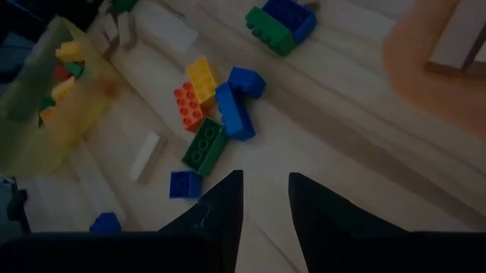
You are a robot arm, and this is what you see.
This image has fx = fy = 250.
Q: If the green brick located at (270, 31) is nudged a bit to the right in the camera view, does the horizontal gap between it and the wooden block located at (461, 41) shrink?
(a) no (b) yes
A: b
Q: Starting at the green brick located at (270, 31) in the picture, which direction, right or left, leads horizontally to the wooden block located at (461, 41)?
(a) left (b) right
A: b
